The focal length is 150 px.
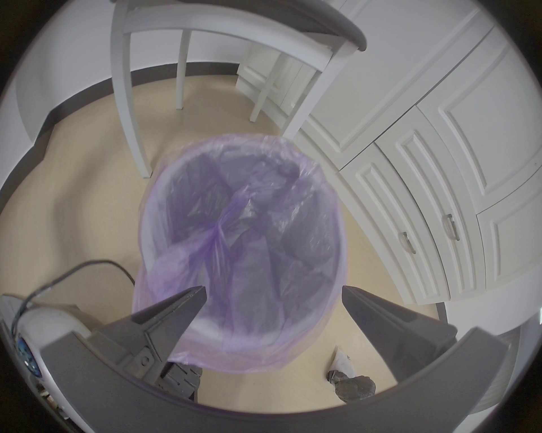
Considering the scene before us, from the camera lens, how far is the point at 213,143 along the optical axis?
0.509ft

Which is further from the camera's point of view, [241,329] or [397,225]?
[397,225]

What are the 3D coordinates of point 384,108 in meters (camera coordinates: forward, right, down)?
(0.311, 0.351, -0.336)

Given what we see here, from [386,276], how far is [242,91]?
1.239m

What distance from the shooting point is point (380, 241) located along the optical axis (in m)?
0.543

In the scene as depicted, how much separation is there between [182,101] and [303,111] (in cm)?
54.4

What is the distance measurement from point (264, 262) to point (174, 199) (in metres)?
0.115

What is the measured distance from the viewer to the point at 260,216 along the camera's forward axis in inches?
8.51

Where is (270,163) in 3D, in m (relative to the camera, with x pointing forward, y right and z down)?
(0.200, -0.002, -0.075)

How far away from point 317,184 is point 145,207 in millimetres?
187

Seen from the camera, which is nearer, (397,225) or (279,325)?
(279,325)

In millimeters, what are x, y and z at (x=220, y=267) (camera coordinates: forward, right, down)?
(133, -50, 49)

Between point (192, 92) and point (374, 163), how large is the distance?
877mm

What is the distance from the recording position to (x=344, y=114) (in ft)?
1.356

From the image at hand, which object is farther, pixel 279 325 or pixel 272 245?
pixel 272 245

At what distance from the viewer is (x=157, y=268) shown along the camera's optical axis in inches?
3.41

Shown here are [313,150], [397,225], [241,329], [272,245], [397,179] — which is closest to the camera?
[241,329]

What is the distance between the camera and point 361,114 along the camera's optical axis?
0.376 m

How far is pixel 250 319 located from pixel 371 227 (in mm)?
630

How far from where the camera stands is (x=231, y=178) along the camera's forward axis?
202 millimetres

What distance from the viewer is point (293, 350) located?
11.84 inches

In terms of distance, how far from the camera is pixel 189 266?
0.102 meters

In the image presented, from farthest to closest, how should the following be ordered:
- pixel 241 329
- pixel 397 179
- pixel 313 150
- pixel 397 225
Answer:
pixel 313 150 → pixel 397 225 → pixel 397 179 → pixel 241 329
